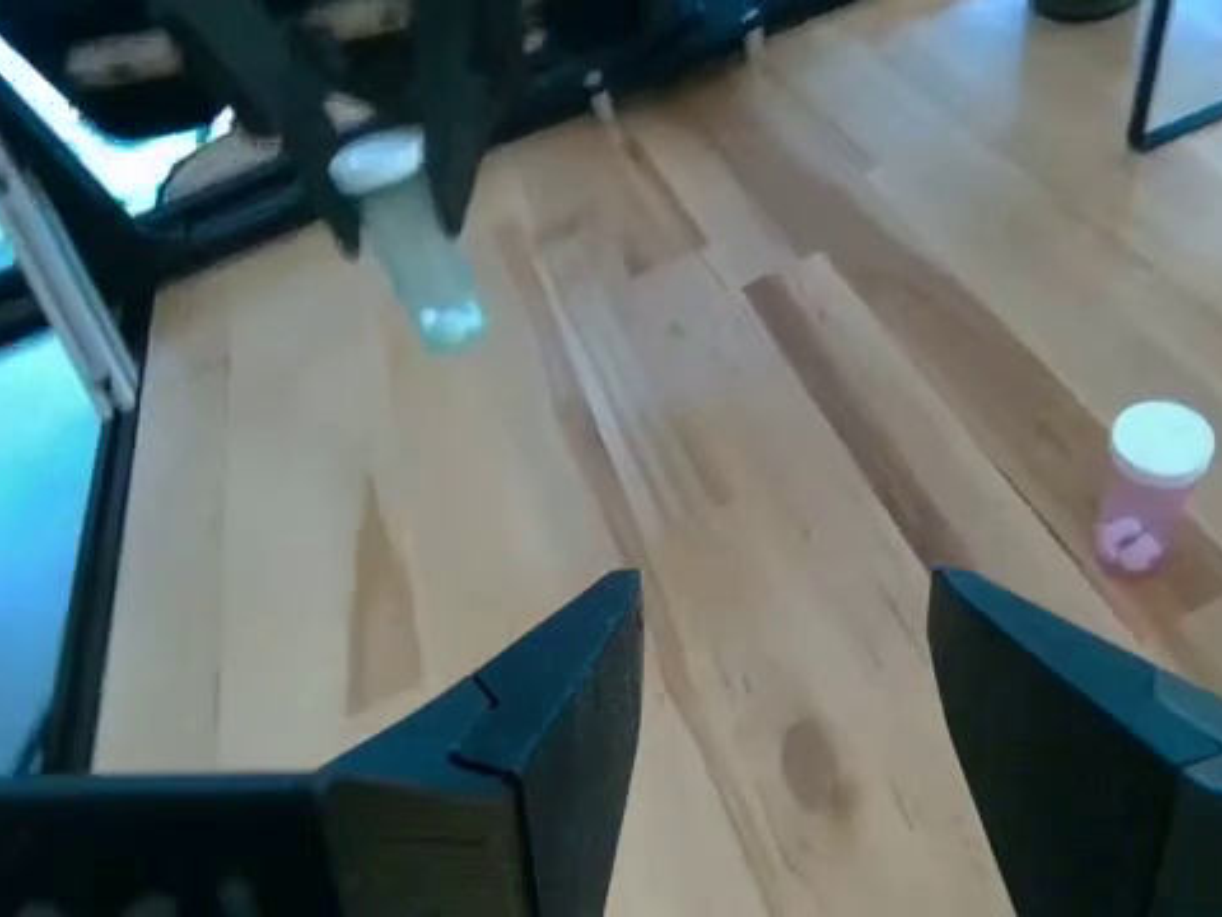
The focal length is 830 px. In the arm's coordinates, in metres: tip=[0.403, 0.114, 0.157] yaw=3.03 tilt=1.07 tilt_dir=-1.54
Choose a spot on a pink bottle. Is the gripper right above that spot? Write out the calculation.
Pink bottle: at (1159, 431)
Where the gripper would land: (901, 887)
Offset right in the image ≈ 0.090 m
Offset up in the image ≈ 0.100 m
Image right, in the arm's axes = (cos(yaw), sin(yaw)) = (cos(3.03), sin(3.03)) = (-0.994, 0.111)
Image up, in the arm's axes = (-sin(yaw), cos(yaw)) = (-0.111, -0.994)
Move = offset right × image right + offset up × image up = 0.090 × (-0.994, 0.111) + 0.100 × (-0.111, -0.994) = (-0.101, -0.089) m
New position = tip + move = (0.403, 0.114) + (-0.101, -0.089) = (0.302, 0.025) m
Length of the move = √((-0.101)² + (-0.089)²) = 0.135 m
Lined up (within 0.02 m)? 0.135 ≥ 0.02, so no
